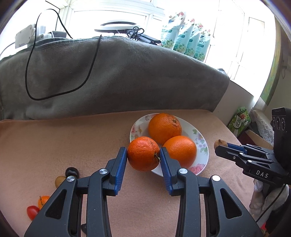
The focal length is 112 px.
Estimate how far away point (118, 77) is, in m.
0.211
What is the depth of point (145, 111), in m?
0.316
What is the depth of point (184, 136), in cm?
18.9
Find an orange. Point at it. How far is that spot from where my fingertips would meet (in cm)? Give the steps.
Where the fingertips would meet: at (143, 150), depth ≈ 13.1 cm
Orange: at (142, 154), depth ≈ 11.2 cm
Ahead = object depth - fingertip depth = 11.2 - 13.1 = -1.9 cm
Right of the fingertips ≈ 0.0 cm
Down from the fingertips ≈ -0.1 cm
Straight-line distance = sqrt(ahead^2 + right^2 + down^2) = sqrt((-1.9)^2 + 0.0^2 + (-0.1)^2) = 1.9 cm
